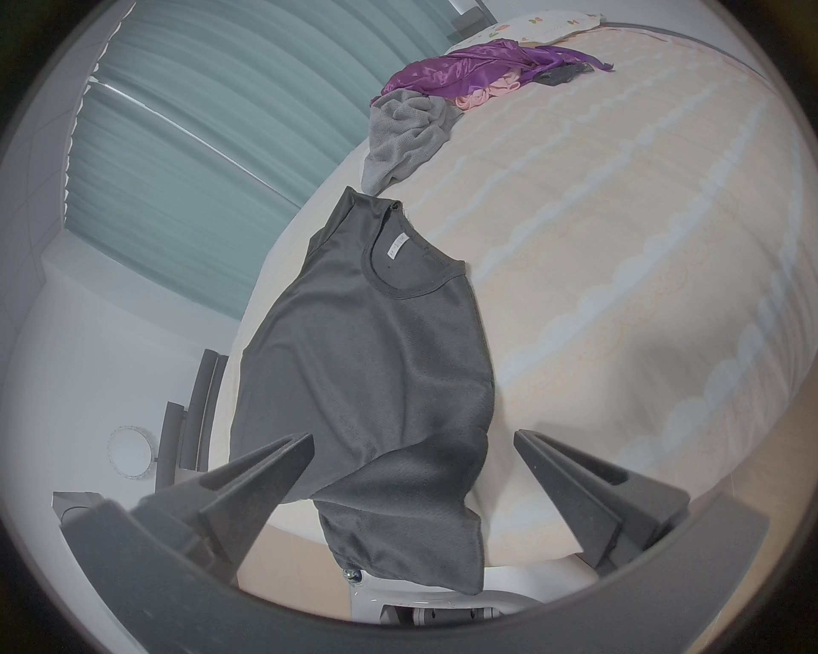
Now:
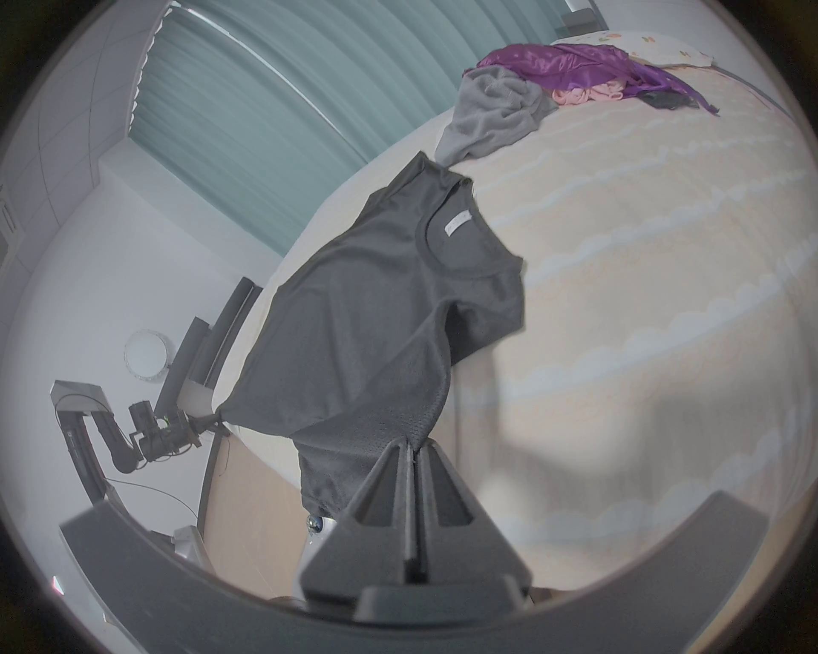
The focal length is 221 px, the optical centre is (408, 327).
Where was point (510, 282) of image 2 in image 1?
[459, 286]
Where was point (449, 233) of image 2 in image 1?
[392, 256]
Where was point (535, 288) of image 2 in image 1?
[483, 285]
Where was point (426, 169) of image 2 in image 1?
[356, 202]
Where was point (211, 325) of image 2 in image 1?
[186, 406]
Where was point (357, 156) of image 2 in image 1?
[289, 203]
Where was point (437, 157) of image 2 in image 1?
[364, 189]
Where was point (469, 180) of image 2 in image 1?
[398, 203]
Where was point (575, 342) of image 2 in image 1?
[533, 321]
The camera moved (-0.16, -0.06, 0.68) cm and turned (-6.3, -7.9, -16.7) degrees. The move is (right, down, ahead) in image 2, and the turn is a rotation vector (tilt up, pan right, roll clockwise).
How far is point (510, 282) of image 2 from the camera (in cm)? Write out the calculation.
Same point in image 1: (459, 286)
Lens distortion: small
With the camera's turn undone = (459, 286) rotated by (6.3, 7.9, 16.7) degrees = (508, 280)
Disparity in x = 508 - 510 = -2 px, too small to triangulate
Estimated depth ≈ 15.0 cm
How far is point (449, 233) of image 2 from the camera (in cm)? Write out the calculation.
Same point in image 1: (392, 256)
Lens distortion: small
With the camera's turn undone = (392, 256) rotated by (6.3, 7.9, 16.7) degrees = (448, 231)
Disparity in y = 231 - 233 = -2 px, too small to triangulate
Estimated depth ≈ 22.3 cm
